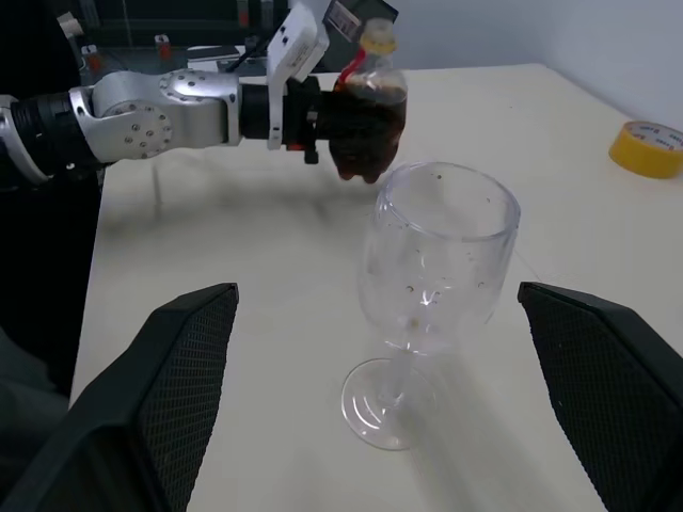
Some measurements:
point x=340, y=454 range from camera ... 261 millimetres.
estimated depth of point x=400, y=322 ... 199 millimetres.
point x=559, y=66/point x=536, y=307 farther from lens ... Point x=559, y=66.
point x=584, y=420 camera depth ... 77 millimetres.
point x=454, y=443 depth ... 272 millimetres.
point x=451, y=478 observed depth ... 255 millimetres.
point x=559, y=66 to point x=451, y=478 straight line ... 809 millimetres.
